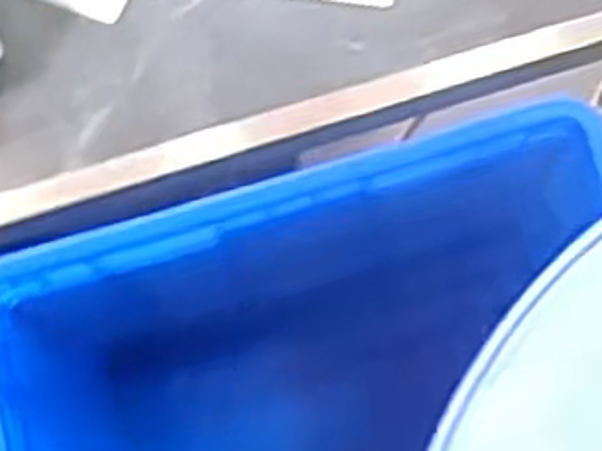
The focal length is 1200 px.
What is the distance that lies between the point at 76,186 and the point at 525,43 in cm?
36.4

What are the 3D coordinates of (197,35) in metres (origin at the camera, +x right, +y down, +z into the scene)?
(-0.082, -0.152, 0.971)

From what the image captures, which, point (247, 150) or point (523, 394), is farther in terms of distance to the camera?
point (247, 150)

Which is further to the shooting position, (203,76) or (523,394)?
(203,76)

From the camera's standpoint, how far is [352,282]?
1.230 meters

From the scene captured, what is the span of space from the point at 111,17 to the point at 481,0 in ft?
0.972

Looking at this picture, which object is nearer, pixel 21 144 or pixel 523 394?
pixel 523 394

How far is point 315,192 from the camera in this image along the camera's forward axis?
891mm

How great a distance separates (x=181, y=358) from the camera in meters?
1.216

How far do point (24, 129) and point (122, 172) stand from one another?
8.6 cm

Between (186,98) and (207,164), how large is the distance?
0.178ft

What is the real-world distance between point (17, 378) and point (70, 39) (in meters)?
0.267

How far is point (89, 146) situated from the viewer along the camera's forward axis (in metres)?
0.928

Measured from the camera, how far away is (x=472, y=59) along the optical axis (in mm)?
938

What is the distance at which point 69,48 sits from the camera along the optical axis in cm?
97.1

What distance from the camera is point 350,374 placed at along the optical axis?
1246mm

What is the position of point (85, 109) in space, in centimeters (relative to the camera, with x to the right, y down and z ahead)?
(-16.4, -9.0, 94.7)

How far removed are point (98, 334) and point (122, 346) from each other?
28 mm

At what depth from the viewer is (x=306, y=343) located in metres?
1.239

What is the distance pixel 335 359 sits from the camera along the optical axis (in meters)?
1.245

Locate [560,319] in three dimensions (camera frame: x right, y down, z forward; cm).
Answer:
(10.0, 3.6, 45.6)
